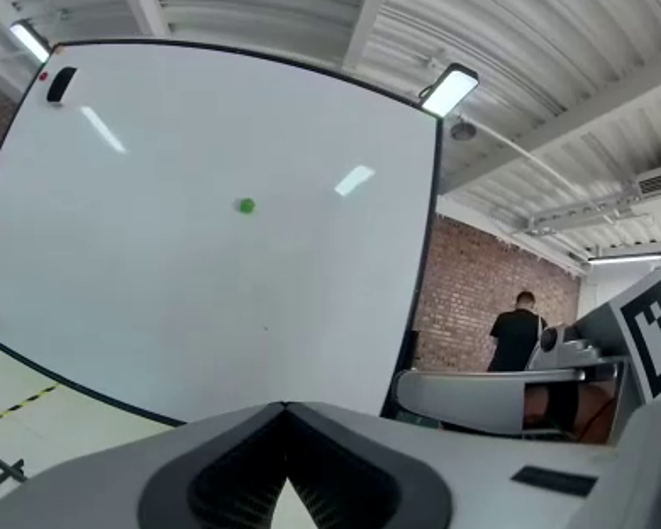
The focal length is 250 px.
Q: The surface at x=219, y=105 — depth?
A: Approximately 504 millimeters.
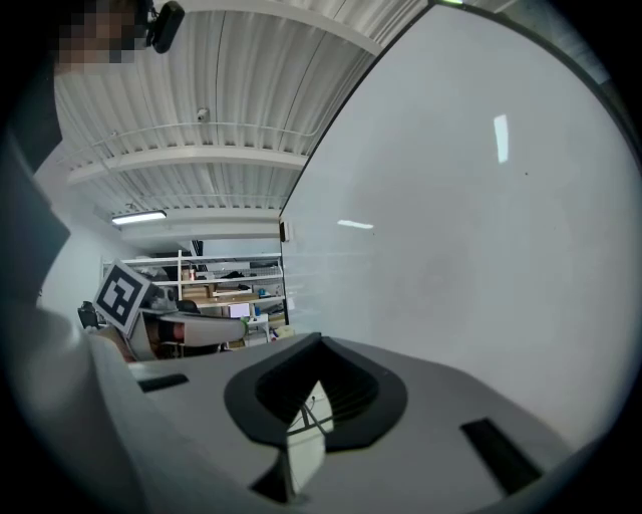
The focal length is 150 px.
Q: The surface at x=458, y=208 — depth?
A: Approximately 150 millimeters.
